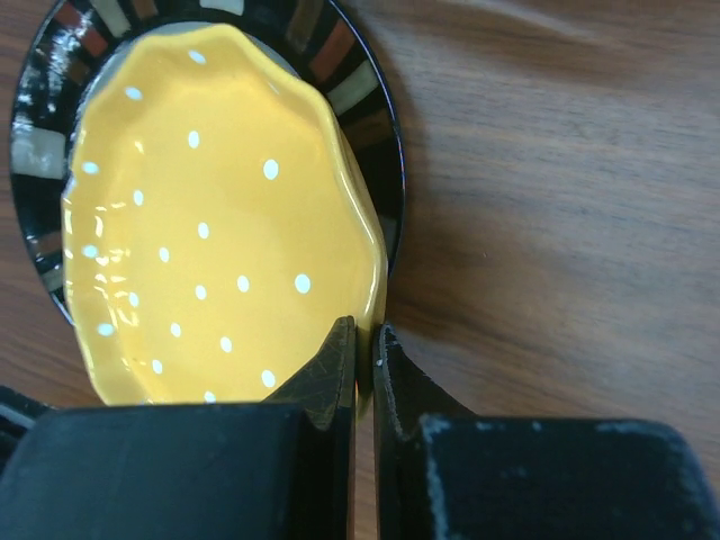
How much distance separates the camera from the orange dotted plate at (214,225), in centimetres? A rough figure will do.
approx. 19 cm

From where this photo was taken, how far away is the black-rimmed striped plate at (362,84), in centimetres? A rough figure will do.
approx. 18 cm

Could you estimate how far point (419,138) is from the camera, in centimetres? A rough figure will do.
approx. 20 cm

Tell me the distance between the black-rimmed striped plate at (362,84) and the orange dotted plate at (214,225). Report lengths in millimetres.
approx. 87 mm

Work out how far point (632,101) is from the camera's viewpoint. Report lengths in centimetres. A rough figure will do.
approx. 18 cm

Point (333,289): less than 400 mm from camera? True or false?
true

